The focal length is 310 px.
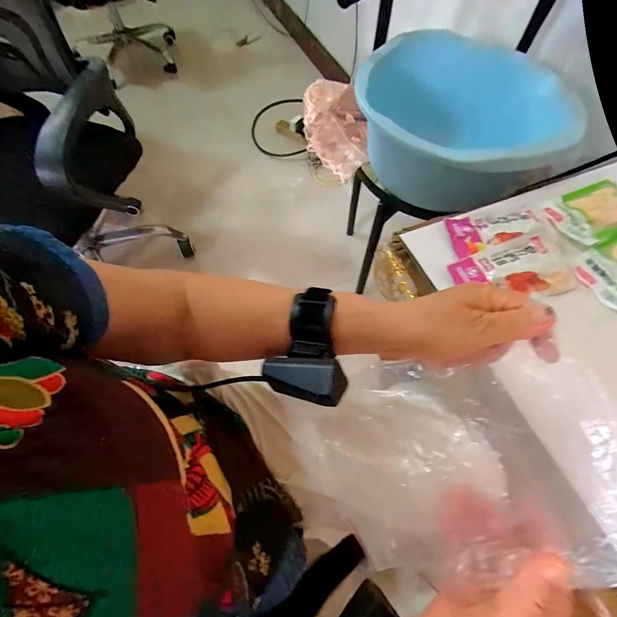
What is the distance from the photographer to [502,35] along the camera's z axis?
2.756 ft

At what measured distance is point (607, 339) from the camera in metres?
0.352

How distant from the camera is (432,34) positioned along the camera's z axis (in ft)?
1.788

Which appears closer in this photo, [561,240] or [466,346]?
[466,346]

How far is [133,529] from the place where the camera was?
0.520 feet

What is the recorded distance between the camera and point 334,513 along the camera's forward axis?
297mm

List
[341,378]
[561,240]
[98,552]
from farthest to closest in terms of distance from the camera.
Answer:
[561,240] > [341,378] > [98,552]

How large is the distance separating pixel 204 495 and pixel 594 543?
0.823 feet

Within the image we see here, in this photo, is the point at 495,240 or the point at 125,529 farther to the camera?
the point at 495,240

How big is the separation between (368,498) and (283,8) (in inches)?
49.70

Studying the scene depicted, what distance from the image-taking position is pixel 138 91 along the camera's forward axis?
1391 millimetres

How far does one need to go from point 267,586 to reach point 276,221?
3.346 ft

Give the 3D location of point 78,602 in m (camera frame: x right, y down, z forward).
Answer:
(-0.098, 0.126, 0.132)

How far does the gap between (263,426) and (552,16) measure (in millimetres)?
958

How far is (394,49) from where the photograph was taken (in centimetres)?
55.0

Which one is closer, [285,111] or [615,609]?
[615,609]

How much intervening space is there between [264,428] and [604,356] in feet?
1.271

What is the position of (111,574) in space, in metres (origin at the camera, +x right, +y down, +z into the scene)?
(-0.092, 0.124, 0.143)

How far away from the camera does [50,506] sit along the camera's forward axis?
0.136 metres

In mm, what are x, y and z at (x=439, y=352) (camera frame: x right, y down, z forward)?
(98, 32, 229)

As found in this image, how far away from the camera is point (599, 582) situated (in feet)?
0.587

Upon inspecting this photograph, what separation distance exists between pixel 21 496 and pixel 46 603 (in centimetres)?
4.5

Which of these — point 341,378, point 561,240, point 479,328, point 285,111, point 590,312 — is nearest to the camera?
point 479,328
